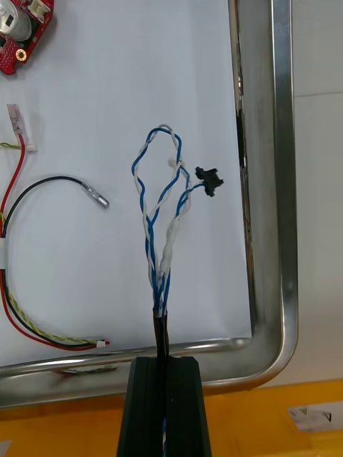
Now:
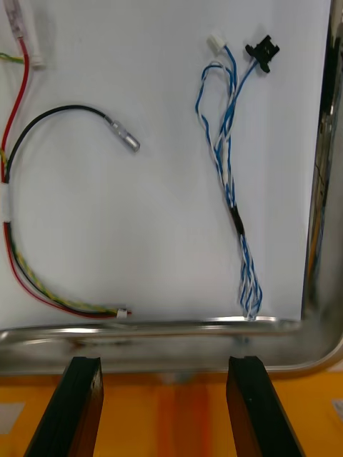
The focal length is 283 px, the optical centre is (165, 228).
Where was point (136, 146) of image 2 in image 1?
[106, 204]
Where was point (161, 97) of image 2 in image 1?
[124, 169]
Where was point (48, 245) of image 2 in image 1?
[37, 287]
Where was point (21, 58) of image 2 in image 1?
[19, 145]
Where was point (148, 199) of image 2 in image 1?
[118, 244]
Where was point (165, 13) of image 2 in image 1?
[123, 114]
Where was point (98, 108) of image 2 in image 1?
[77, 178]
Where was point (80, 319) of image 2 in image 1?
[65, 352]
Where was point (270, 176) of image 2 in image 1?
[211, 221]
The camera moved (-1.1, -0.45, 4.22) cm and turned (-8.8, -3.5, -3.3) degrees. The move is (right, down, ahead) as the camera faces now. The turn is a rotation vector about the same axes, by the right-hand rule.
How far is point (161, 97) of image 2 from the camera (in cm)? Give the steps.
Same point in image 1: (124, 169)
Lens distortion: small
Without the rotation = (124, 169) rotated by (8.8, 3.5, 3.3) degrees = (145, 120)
Disparity in y = 120 - 97 = 23 px
Pixels from centre = 120 - 228 = -108 px
Depth = (focal length * move down - pixels from centre * move ahead) / disparity = (283 * (-0.45) - (-108) * 4.22) / 23 = (-127.35 - (-455.76)) / 23 = 328.41 / 23 = 14.3 cm
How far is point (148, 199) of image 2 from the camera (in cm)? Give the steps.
Same point in image 1: (118, 244)
Lens distortion: small
Without the rotation = (118, 244) rotated by (8.8, 3.5, 3.3) degrees = (136, 198)
Disparity in x = 136 - 148 = -12 px
Pixels from centre = 136 - 165 = -29 px
Depth = (focal length * move right - pixels from centre * move ahead) / disparity = (283 * (-1.1) - (-29) * 4.22) / (-12) = (-311.3 - (-122.38)) / (-12) = -188.92 / (-12) = 15.7 cm
